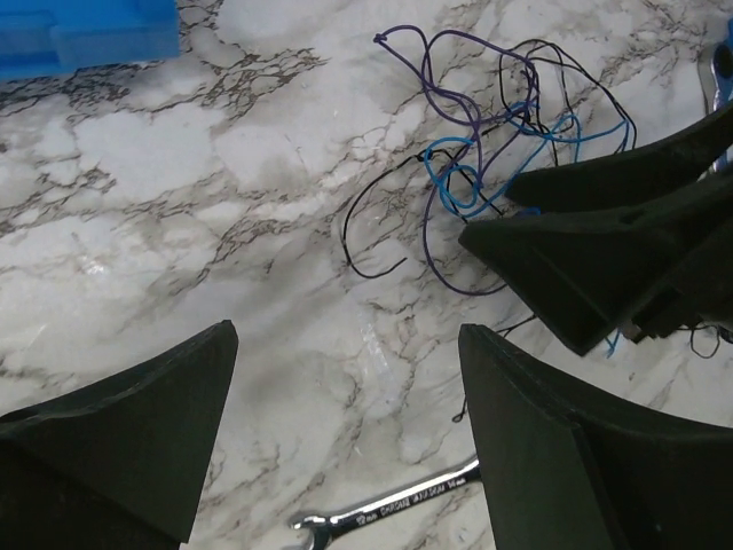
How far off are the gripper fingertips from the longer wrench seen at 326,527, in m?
0.147 m.

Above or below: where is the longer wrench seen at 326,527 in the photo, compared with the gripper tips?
Below.

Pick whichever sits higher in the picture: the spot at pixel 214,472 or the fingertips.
The fingertips.

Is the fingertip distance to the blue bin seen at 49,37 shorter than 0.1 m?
No.

